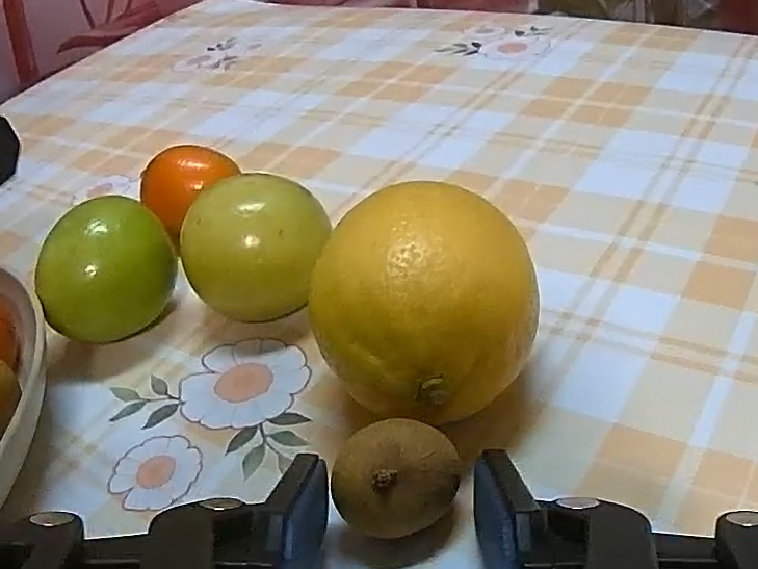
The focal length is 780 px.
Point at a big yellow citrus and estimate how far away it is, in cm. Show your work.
Position in the image: (426, 289)
Edges: (311, 282), (537, 319)
Size in the image = √((537 - 311)² + (319 - 282)²) = 229 px
Real size ≈ 5.3 cm
Depth = focal length × real size / size in the image = 780 × 5.3 / 229 = 18.1 cm
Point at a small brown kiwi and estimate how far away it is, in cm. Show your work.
Position in the image: (397, 472)
Edges: (337, 459), (453, 499)
Size in the image = √((453 - 337)² + (499 - 459)²) = 123 px
Real size ≈ 2.4 cm
Depth = focal length × real size / size in the image = 780 × 2.4 / 123 = 15.2 cm
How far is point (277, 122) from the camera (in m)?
0.38
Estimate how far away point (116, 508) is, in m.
0.19
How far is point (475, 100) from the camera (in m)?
0.35
